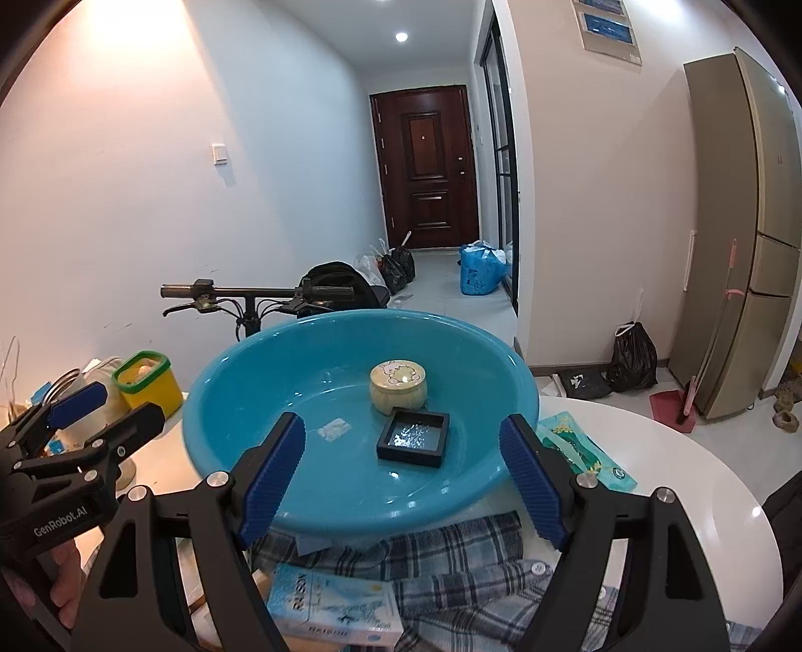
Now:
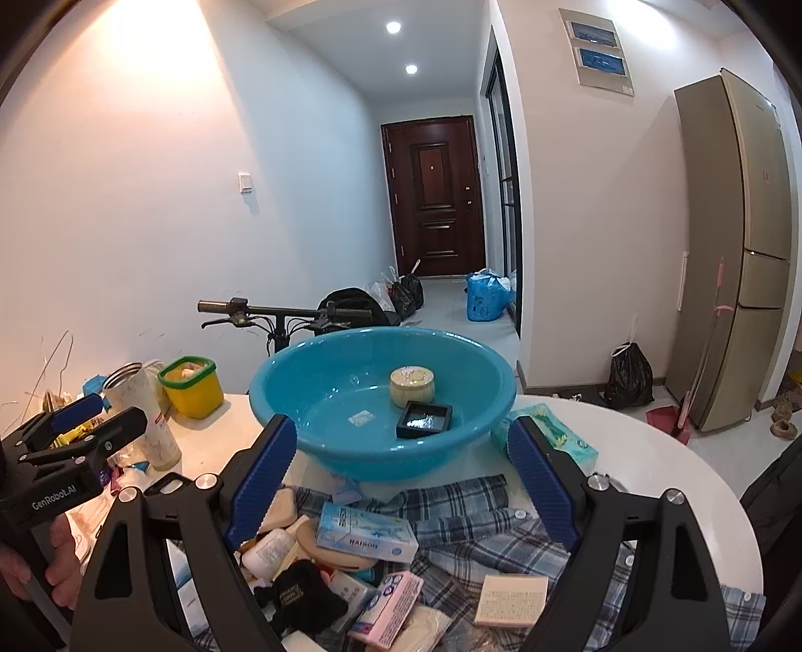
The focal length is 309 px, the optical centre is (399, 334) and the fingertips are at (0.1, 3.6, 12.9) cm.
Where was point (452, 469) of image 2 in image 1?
[450, 506]
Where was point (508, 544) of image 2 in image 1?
[521, 609]
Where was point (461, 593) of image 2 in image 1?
out of view
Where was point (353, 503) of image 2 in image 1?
[320, 552]
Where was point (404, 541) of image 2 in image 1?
[383, 626]
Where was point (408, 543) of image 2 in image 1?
[389, 629]
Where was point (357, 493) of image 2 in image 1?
[327, 539]
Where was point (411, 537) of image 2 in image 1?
[393, 616]
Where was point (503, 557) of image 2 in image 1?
[514, 626]
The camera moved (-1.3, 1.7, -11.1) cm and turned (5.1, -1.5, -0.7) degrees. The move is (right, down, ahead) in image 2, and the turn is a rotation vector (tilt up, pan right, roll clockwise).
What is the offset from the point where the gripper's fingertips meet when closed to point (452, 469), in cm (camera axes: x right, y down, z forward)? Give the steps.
Match in image 1: (450, 506)
Lens distortion: too large to triangulate
Depth ≈ 35.2 cm
Right of the camera ≈ 6.6 cm
Down from the camera ≈ 16.6 cm
Offset = (right, down, depth) - fingertips = (6.6, 16.6, 35.2) - (0.1, 3.6, 12.9) = (6.5, 13.0, 22.3) cm
Between the fingers? no
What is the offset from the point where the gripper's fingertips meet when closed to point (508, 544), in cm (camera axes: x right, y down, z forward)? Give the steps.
Match in image 1: (521, 609)
Lens distortion: too large to triangulate
Depth ≈ 24.2 cm
Right of the camera ≈ 10.8 cm
Down from the camera ≈ 21.0 cm
Offset = (right, down, depth) - fingertips = (10.8, 21.0, 24.2) - (0.1, 3.6, 12.9) = (10.7, 17.4, 11.3) cm
Between the fingers? no
